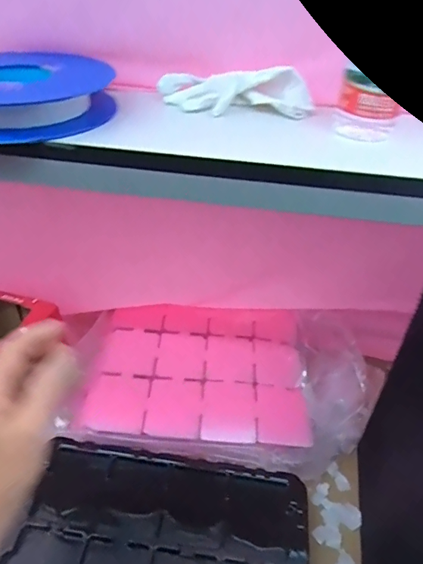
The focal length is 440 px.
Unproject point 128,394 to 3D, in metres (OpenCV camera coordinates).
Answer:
(-0.123, 0.167, 0.659)

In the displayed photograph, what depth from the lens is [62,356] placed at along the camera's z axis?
0.330m

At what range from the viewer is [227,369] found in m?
0.718

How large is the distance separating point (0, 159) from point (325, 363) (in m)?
0.576

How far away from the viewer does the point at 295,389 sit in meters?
0.700

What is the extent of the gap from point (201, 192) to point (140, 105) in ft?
0.474

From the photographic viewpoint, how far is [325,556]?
57.3 cm

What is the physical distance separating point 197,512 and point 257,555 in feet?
0.294

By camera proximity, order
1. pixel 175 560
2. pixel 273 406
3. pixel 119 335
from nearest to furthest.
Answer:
pixel 175 560
pixel 273 406
pixel 119 335

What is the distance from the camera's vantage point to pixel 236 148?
0.537m

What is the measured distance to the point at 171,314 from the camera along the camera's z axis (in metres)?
0.803

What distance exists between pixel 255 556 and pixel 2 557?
11.67 inches

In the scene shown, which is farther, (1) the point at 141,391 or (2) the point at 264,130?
(1) the point at 141,391

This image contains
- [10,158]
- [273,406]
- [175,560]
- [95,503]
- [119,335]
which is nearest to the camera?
[10,158]

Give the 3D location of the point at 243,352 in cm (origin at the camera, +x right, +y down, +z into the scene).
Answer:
(5.4, 12.0, 75.0)

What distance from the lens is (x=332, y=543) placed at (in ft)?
1.923

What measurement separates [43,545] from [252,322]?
447mm

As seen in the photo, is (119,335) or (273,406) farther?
(119,335)

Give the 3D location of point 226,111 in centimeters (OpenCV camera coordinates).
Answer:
(1.8, -19.9, 51.5)

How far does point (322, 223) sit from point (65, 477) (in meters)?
0.577

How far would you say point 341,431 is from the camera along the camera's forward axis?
67.8 cm

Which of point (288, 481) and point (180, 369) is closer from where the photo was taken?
point (288, 481)

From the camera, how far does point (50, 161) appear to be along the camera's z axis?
0.448 m
